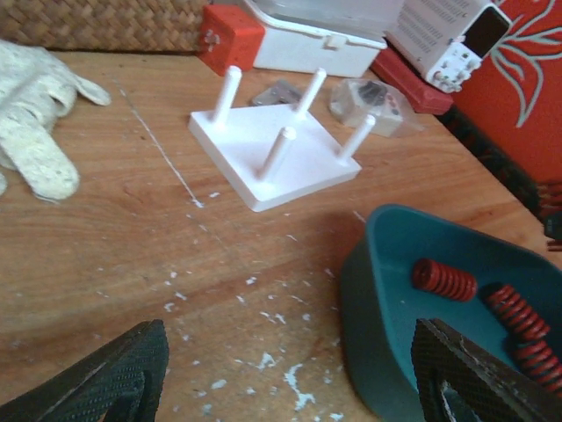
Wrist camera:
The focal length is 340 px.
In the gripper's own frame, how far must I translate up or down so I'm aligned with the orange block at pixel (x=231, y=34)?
3.5 inches up.

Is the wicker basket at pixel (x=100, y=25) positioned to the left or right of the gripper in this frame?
Left.

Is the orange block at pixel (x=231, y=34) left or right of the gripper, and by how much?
2.7 inches to the left.

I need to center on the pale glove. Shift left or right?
Left.

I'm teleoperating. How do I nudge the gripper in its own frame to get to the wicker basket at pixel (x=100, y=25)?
7.2 inches to the left, 3.7 inches up and 11.6 inches forward.

